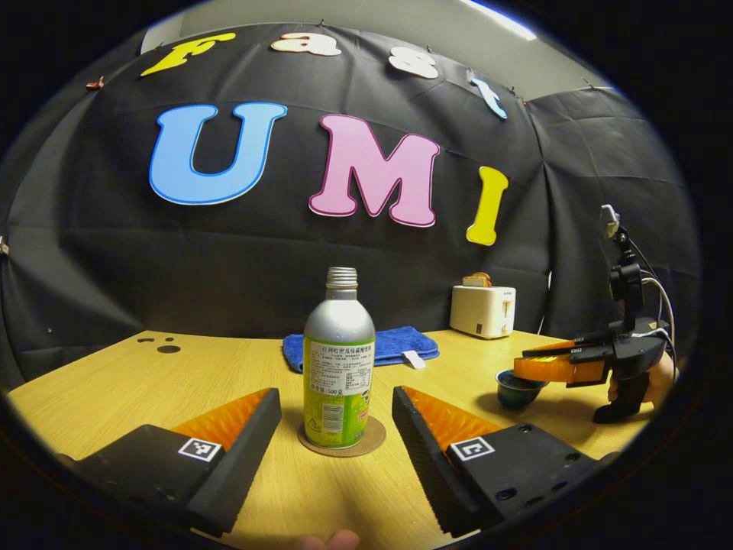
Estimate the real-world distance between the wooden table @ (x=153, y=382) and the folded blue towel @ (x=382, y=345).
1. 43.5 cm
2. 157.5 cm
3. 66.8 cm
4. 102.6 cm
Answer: 1.
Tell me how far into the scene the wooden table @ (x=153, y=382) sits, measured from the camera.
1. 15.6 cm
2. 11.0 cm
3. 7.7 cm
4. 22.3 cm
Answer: 4.
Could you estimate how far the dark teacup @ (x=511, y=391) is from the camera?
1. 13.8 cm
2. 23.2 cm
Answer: 2.
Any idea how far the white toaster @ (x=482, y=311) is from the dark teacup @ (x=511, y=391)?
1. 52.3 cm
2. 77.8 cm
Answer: 1.
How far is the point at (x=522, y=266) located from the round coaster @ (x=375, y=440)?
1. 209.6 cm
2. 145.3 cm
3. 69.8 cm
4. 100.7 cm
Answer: 4.
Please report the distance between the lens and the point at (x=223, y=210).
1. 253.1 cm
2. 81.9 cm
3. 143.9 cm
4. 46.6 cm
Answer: 4.
